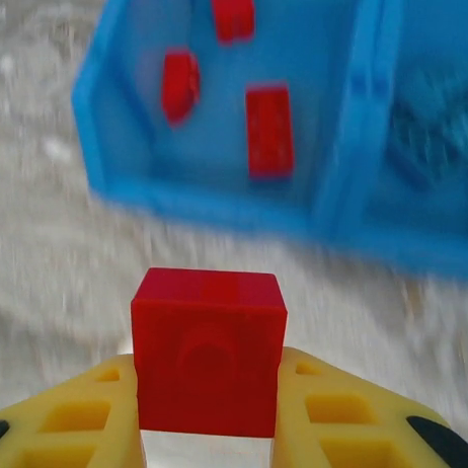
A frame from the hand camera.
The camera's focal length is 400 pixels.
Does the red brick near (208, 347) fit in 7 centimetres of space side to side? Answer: yes
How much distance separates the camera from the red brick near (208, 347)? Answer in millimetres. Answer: It's roughly 78 millimetres from the lens.
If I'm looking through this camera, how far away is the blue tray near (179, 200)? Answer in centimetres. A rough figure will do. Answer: About 25 centimetres.
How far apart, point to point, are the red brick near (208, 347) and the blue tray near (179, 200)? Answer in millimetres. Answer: Just about 175 millimetres.
